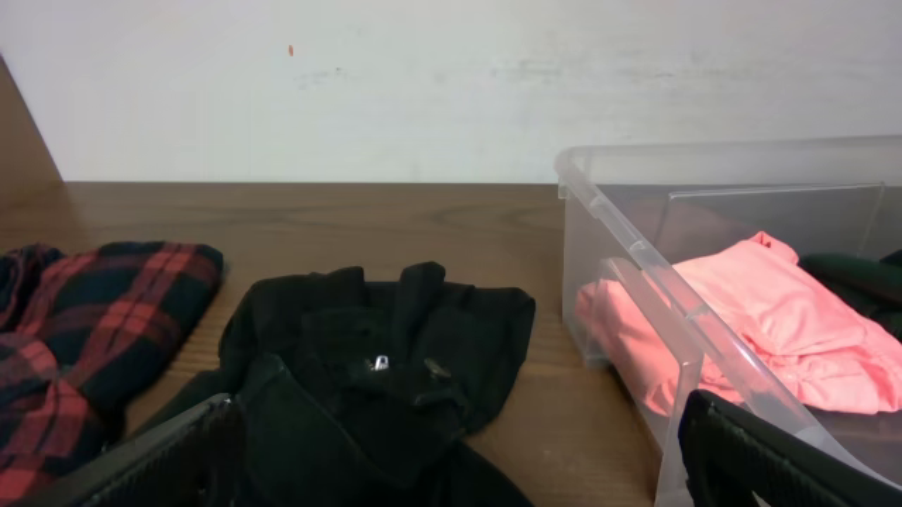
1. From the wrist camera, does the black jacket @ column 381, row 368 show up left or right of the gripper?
Left.
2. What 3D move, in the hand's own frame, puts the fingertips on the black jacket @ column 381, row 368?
Left: 3.9 cm; down: 9.0 cm; forward: 12.2 cm.
